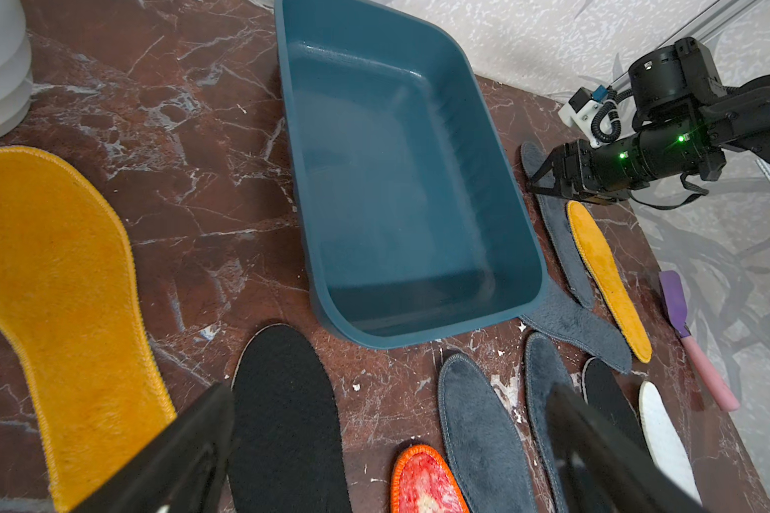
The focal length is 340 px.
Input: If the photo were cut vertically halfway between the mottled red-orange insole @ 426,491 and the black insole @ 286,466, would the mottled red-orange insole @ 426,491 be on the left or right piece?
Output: Right
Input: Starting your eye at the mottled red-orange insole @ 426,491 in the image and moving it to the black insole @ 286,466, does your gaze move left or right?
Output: Left
